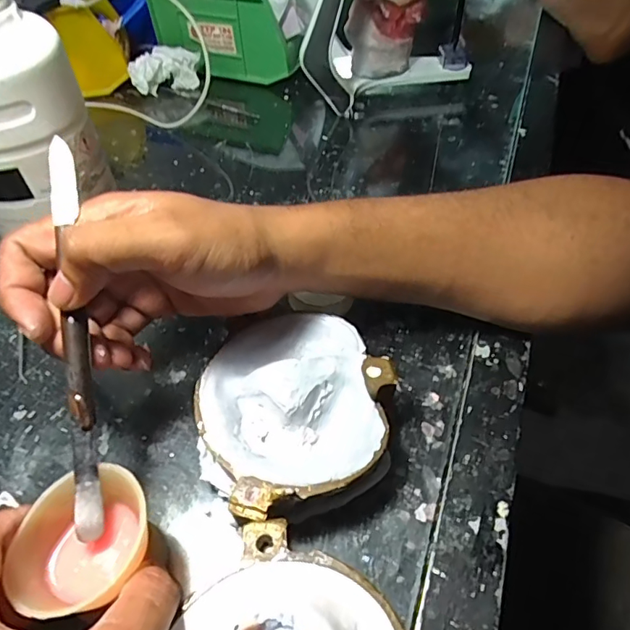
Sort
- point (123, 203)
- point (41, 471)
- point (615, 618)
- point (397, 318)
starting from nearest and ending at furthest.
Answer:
point (123, 203) → point (41, 471) → point (397, 318) → point (615, 618)

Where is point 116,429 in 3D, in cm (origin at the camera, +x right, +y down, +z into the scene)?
(-10.9, 6.3, 27.1)

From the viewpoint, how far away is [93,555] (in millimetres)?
205

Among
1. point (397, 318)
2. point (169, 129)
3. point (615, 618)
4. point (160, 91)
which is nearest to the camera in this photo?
point (397, 318)

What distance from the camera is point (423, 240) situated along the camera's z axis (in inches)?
10.21

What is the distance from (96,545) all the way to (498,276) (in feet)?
0.763

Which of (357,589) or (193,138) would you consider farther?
(193,138)

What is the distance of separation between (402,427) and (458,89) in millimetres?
415

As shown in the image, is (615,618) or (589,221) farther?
(615,618)

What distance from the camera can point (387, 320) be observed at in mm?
317

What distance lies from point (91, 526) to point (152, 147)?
0.375 m

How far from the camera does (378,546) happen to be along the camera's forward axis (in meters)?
0.226

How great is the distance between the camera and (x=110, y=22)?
0.548 meters

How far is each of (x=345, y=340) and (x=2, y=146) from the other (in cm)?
18.7

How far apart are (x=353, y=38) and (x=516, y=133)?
7.12 inches

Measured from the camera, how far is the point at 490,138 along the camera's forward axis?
18.20 inches

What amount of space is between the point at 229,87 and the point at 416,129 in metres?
0.237

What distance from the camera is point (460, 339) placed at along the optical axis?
0.998 feet

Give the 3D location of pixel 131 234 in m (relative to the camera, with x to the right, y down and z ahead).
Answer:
(-0.073, -0.032, 0.197)

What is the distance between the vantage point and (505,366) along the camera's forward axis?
291 millimetres

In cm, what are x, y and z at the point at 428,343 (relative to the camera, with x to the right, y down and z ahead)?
(7.0, 1.8, 30.2)

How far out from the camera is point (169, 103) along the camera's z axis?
0.556 meters

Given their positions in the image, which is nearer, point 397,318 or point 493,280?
point 493,280
